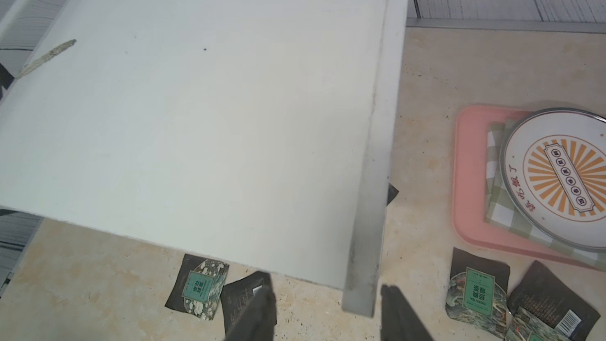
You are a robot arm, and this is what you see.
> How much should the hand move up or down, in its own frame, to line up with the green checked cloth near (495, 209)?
The gripper should go 185 millimeters down.
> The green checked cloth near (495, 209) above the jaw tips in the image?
Yes.
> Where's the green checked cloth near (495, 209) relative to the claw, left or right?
I'm going with right.
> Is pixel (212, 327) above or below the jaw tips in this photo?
In the photo, pixel (212, 327) is below the jaw tips.
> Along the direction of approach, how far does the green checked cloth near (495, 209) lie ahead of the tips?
Looks like 257 millimeters.
